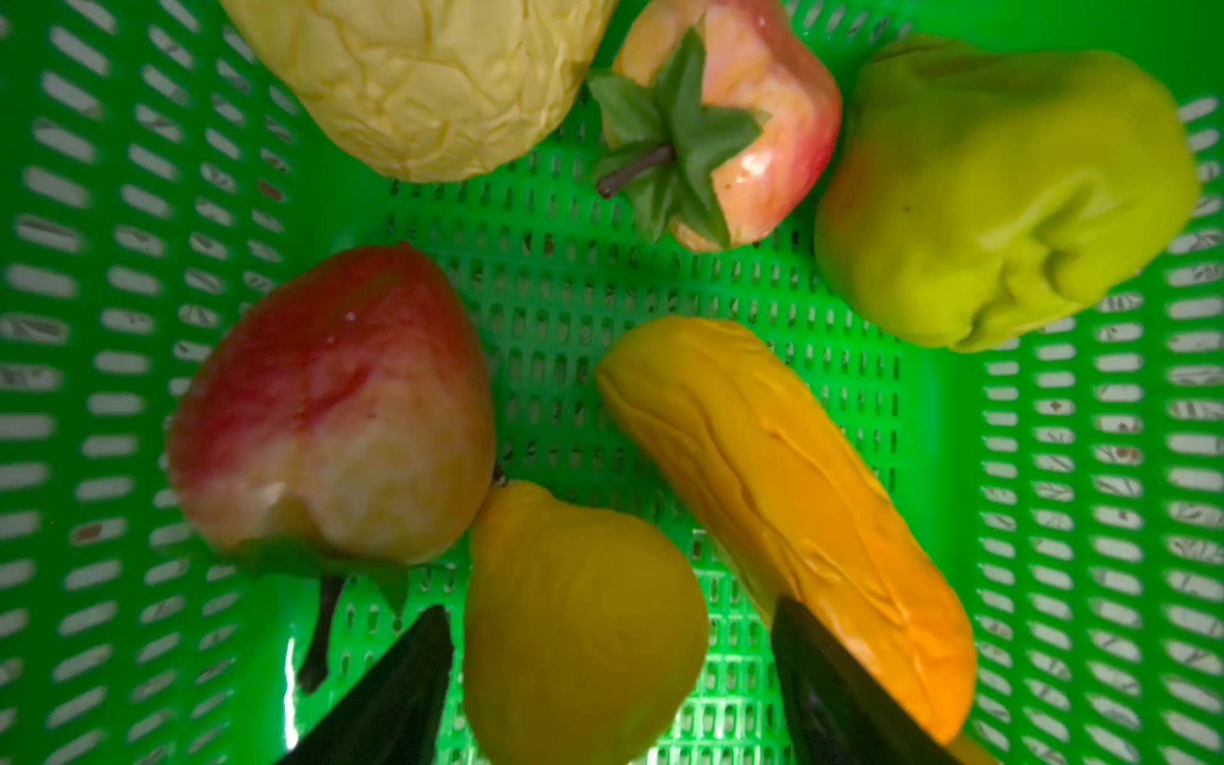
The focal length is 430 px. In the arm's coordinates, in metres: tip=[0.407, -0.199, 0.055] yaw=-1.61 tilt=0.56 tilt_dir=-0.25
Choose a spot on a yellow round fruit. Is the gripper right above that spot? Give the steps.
Yellow round fruit: at (582, 630)
Going straight down, the gripper lands at: (608, 631)
Error right in the picture ≈ -0.007 m
Error up in the picture ≈ 0.006 m
Picture right, in the arm's axes = (cos(yaw), sin(yaw)) = (cos(-1.61), sin(-1.61)) = (-0.039, -0.999)
Picture up, in the arm's axes = (-sin(yaw), cos(yaw)) = (0.999, -0.039)
Move = error right · picture right + error up · picture up = -0.007 · (-0.039, -0.999) + 0.006 · (0.999, -0.039) = (0.006, 0.007) m
Goal = tip + move = (0.407, -0.199) + (0.006, 0.007) = (0.413, -0.192) m
Length of the move = √(0.006² + 0.007²) = 0.009 m
Lined up (within 0.02 m)? 0.009 < 0.02, so yes
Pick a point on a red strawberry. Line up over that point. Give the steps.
Red strawberry: at (332, 410)
Going straight down, the gripper lands at: (608, 631)
Error right in the picture ≈ -0.052 m
Error up in the picture ≈ 0.045 m
Picture right, in the arm's axes = (cos(yaw), sin(yaw)) = (cos(-1.61), sin(-1.61)) = (-0.039, -0.999)
Picture up, in the arm's axes = (-sin(yaw), cos(yaw)) = (0.999, -0.039)
Move = error right · picture right + error up · picture up = -0.052 · (-0.039, -0.999) + 0.045 · (0.999, -0.039) = (0.047, 0.050) m
Goal = tip + move = (0.407, -0.199) + (0.047, 0.050) = (0.454, -0.149) m
Length of the move = √(0.047² + 0.050²) = 0.069 m
Already lined up (within 0.02 m)? 0.069 ≥ 0.02, so no
